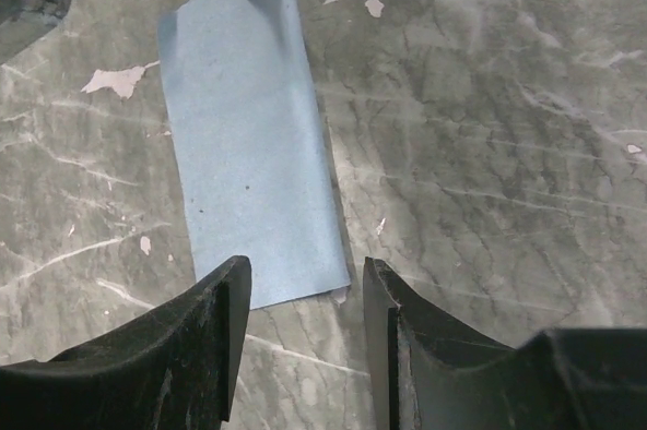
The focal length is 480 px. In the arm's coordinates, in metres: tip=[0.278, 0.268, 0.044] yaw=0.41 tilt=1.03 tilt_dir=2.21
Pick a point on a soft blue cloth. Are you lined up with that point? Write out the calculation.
Soft blue cloth: at (236, 79)
Where the gripper would land if lowered vertically: (341, 269)
Offset right in the image ≈ -0.046 m
Offset up in the image ≈ 0.081 m
Image right, in the arm's axes = (cos(yaw), sin(yaw)) = (cos(0.41), sin(0.41)) = (0.917, 0.399)
Image up, in the arm's axes = (-sin(yaw), cos(yaw)) = (-0.399, 0.917)
Move = offset right × image right + offset up × image up = -0.046 × (0.917, 0.399) + 0.081 × (-0.399, 0.917) = (-0.075, 0.056) m
Target = tip + move = (0.278, 0.268) + (-0.075, 0.056) = (0.203, 0.324) m
Distance to move = √((-0.075)² + 0.056²) = 0.094 m
Lined up (within 0.02 m)? 0.094 ≥ 0.02, so no
